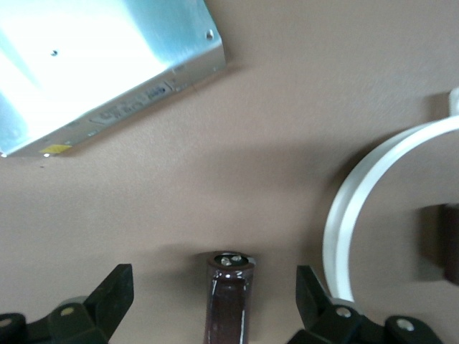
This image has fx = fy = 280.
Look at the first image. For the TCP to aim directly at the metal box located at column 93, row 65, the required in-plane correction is 6.0 centimetres to the left and 12.0 centimetres up.
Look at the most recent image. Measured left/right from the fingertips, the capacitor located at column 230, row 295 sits 0.9 centimetres to the right.
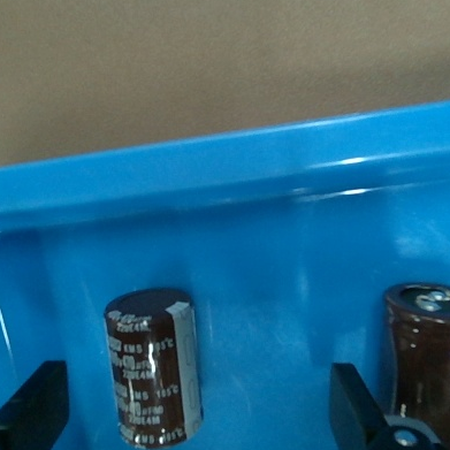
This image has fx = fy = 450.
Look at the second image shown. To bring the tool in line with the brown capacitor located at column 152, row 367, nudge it left.
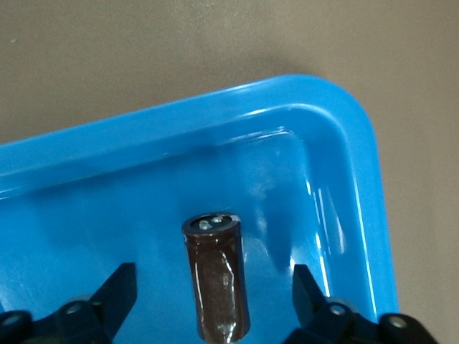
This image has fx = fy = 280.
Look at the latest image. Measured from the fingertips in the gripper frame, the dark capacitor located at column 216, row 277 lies 0.3 centimetres to the right, 1.6 centimetres up and 3.0 centimetres back.
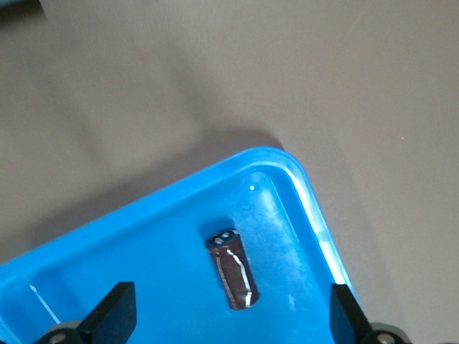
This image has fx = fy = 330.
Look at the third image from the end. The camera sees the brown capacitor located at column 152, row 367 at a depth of 14.2 centimetres.
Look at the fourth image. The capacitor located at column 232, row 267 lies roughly 9.7 centimetres from the fingertips.
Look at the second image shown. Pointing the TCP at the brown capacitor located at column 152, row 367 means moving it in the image up.
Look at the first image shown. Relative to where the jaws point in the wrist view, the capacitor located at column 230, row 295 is 0.7 centimetres down.
